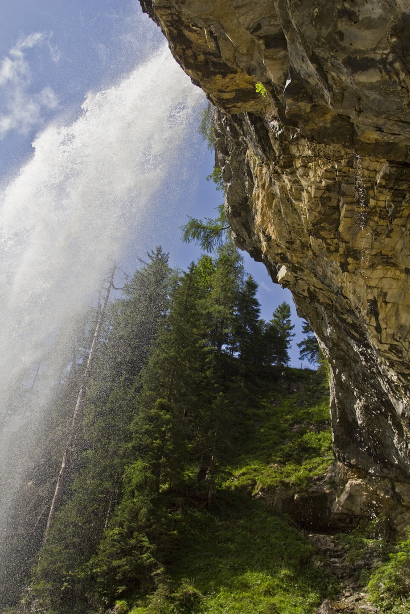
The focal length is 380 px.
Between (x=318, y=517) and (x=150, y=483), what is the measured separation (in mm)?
6752

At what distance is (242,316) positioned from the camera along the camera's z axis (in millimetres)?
29094

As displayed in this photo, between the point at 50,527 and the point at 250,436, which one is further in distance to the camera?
the point at 250,436

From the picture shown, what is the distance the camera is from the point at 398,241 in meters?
8.08

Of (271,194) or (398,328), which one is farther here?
(271,194)

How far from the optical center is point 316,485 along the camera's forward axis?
15609 mm

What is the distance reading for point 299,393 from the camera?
25516 mm

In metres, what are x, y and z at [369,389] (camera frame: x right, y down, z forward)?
(5.32, 2.65, 12.12)

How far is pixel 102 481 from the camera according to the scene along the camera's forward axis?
15289 mm

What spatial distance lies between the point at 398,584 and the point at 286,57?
42.0 ft

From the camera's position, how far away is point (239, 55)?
696cm

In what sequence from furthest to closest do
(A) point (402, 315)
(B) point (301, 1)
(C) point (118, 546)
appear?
1. (C) point (118, 546)
2. (A) point (402, 315)
3. (B) point (301, 1)

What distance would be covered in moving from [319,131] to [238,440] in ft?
56.1

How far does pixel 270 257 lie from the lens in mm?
11680

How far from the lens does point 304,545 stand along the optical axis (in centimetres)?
1303

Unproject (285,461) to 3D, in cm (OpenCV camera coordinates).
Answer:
(383, 737, 1784)

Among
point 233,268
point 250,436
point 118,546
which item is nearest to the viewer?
point 118,546

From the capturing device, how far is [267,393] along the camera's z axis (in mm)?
26188

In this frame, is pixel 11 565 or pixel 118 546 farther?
pixel 11 565

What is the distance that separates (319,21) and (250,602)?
13623 mm

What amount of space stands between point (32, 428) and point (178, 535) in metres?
12.8

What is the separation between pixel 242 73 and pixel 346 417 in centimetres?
1215

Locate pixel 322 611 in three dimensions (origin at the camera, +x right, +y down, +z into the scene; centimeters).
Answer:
(321, 837, 1030)
